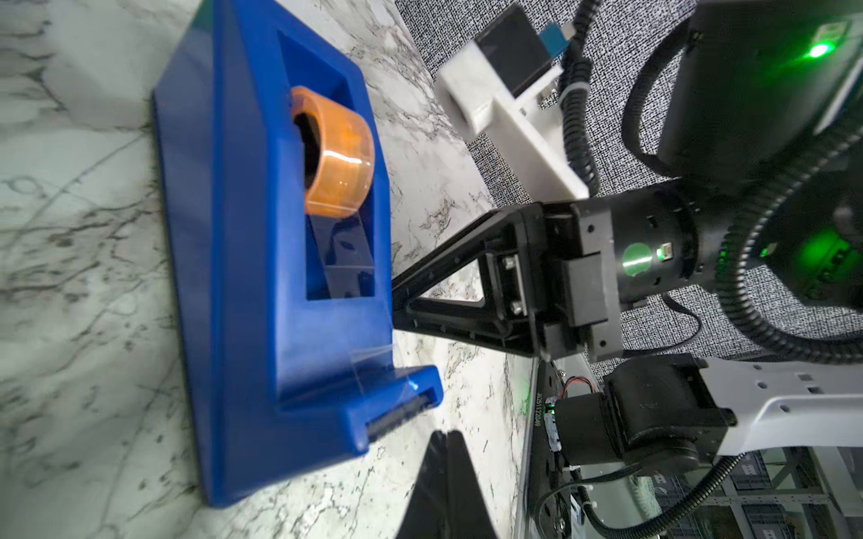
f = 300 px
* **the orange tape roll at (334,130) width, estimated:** 20 millimeters
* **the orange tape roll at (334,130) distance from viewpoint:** 84 millimeters
